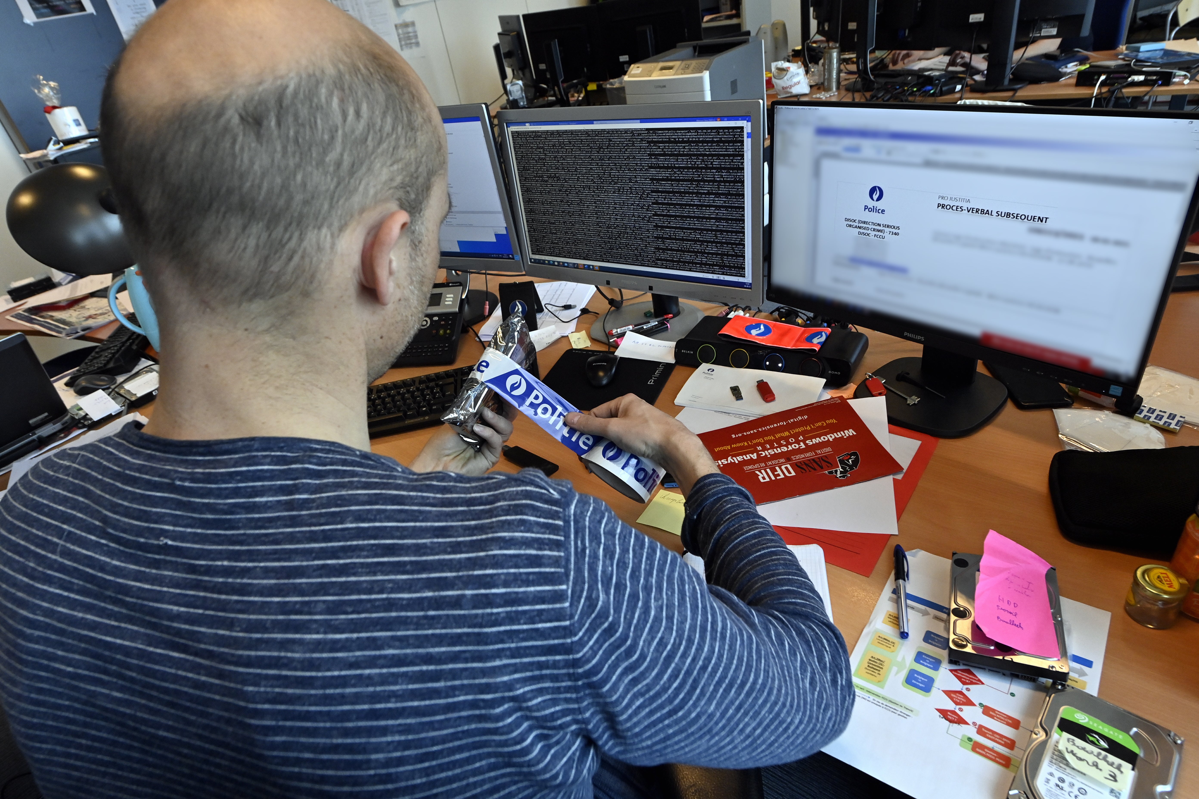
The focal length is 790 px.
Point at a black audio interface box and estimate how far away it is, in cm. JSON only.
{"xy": [774, 357], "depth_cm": 110.8}
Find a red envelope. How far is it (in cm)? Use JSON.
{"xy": [800, 452], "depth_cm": 94.3}
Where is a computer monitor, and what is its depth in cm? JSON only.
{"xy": [643, 203], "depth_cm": 114.1}
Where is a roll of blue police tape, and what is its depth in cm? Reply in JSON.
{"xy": [555, 425], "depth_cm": 85.6}
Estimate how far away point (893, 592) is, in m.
0.777
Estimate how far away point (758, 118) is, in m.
0.985
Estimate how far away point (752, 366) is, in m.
1.129
